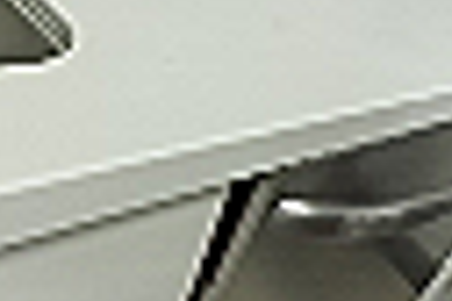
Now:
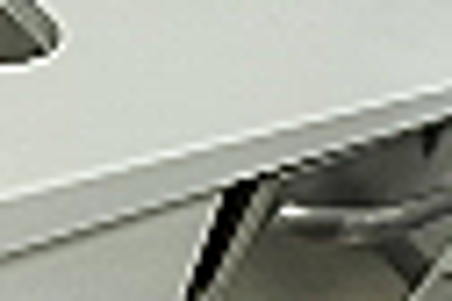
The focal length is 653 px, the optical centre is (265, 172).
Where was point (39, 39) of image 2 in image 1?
[53, 41]
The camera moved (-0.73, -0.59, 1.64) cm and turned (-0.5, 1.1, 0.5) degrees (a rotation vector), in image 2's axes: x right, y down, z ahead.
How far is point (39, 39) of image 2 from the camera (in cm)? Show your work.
Same point in image 1: (53, 41)
Lens distortion: small
Without the rotation = (53, 41) rotated by (0.5, -1.1, -0.5) degrees = (37, 36)
Shift in y = 36 − 39 = -3 px, too small to triangulate
Depth ≈ 45.1 cm
